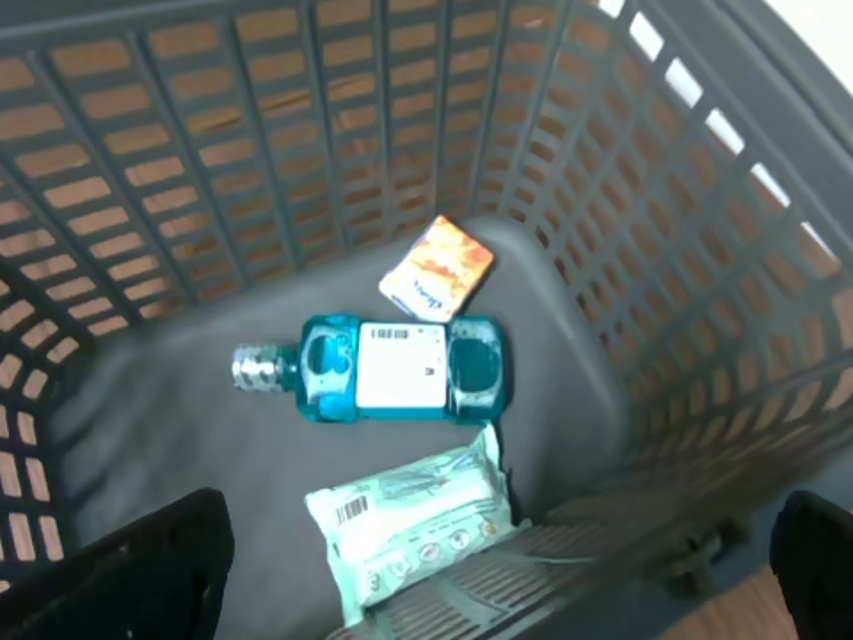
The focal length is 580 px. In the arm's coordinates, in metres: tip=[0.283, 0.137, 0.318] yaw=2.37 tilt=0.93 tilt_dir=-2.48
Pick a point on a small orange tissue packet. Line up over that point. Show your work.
Small orange tissue packet: pixel (429, 285)
Spot straight below the gripper: (405, 581)
Error right in the picture ≈ 0.001 m
Error up in the picture ≈ 0.194 m
Picture right, in the arm's axes = (cos(yaw), sin(yaw)) = (cos(2.37), sin(2.37)) = (-0.717, 0.697)
Picture up, in the arm's axes = (-sin(yaw), cos(yaw)) = (-0.697, -0.717)
Move = error right × picture right + error up × picture up = 0.001 × (-0.717, 0.697) + 0.194 × (-0.697, -0.717) = (-0.136, -0.138) m
Target = tip + move = (0.283, 0.137) + (-0.136, -0.138) = (0.147, -0.001) m
Length of the move = √((-0.136)² + (-0.138)²) = 0.194 m
Already lined up (within 0.02 m)? 0.194 ≥ 0.02, so no
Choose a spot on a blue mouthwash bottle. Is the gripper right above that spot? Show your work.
Blue mouthwash bottle: pixel (370, 370)
Spot straight below the gripper: (405, 581)
Error right in the picture ≈ -0.033 m
Error up in the picture ≈ 0.124 m
Picture right, in the arm's axes = (cos(yaw), sin(yaw)) = (cos(2.37), sin(2.37)) = (-0.717, 0.697)
Picture up, in the arm's axes = (-sin(yaw), cos(yaw)) = (-0.697, -0.717)
Move = error right × picture right + error up × picture up = -0.033 × (-0.717, 0.697) + 0.124 × (-0.697, -0.717) = (-0.063, -0.112) m
Target = tip + move = (0.283, 0.137) + (-0.063, -0.112) = (0.220, 0.025) m
Length of the move = √((-0.063)² + (-0.112)²) = 0.129 m
Lined up (within 0.02 m)? 0.129 ≥ 0.02, so no
